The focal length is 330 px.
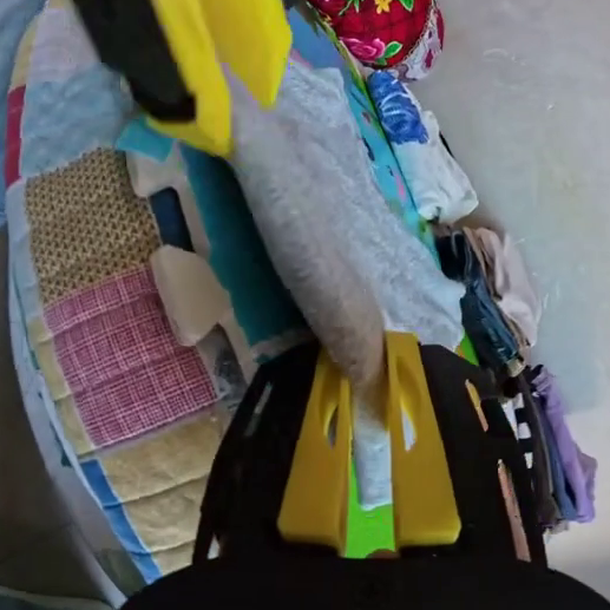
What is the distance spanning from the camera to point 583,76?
65.5 centimetres

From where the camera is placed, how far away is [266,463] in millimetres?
71

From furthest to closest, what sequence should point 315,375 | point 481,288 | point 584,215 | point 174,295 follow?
point 584,215 > point 481,288 > point 174,295 > point 315,375

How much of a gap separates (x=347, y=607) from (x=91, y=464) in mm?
165

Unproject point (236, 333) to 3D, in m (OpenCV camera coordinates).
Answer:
(-0.034, 0.013, 0.161)

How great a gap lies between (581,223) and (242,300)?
1073 mm

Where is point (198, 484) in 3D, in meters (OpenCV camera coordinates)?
(-0.057, 0.087, 0.150)

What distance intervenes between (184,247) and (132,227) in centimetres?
3.2

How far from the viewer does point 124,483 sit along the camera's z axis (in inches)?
5.67

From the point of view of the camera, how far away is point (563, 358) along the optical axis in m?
0.870

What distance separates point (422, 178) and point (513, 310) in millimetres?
344

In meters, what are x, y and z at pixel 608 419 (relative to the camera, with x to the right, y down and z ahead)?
(1.058, 0.390, 0.796)

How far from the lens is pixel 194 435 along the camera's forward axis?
0.506 ft

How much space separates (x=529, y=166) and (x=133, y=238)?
107.6 centimetres

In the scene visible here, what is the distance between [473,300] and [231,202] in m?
0.609

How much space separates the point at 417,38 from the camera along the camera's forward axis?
732mm

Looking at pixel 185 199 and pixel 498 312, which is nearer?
pixel 185 199

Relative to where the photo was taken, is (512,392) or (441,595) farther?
(512,392)

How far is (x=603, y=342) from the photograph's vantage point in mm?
783

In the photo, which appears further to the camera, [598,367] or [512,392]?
[598,367]

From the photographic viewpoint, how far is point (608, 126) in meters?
0.649

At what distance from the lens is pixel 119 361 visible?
0.503ft

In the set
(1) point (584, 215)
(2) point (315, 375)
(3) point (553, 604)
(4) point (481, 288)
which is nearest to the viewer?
(3) point (553, 604)
